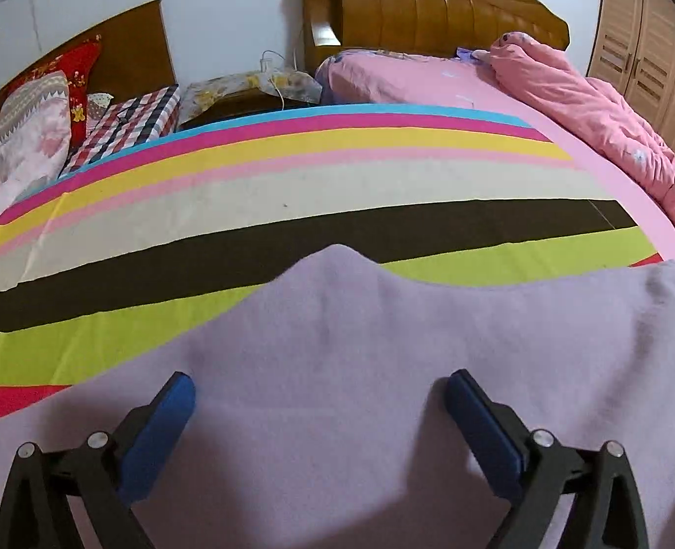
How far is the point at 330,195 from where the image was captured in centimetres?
19.6

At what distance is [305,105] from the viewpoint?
101.2 centimetres

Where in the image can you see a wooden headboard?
[445, 12]

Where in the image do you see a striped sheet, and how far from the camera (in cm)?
(274,198), 19.3 cm

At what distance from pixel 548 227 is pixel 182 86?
1.527 meters

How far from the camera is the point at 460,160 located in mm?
240

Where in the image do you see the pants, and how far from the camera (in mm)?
(372, 360), 110 mm

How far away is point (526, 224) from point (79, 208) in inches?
14.69

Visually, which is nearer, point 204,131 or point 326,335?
point 326,335

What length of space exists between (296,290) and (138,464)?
8.8 centimetres

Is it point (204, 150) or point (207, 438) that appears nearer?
point (207, 438)

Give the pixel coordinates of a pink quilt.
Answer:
[593, 115]

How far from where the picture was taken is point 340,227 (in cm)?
17.6

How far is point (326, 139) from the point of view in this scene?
0.818 ft

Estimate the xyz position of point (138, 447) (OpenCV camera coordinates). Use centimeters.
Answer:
(-5.3, 4.6, 5.8)

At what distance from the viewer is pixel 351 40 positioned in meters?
1.036

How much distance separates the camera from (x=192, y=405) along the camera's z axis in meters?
0.095

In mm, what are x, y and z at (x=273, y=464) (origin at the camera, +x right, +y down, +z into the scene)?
(-20, 62, 84)

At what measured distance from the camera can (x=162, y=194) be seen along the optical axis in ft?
0.658

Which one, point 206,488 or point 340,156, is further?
point 340,156

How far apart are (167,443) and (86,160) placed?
1036 mm
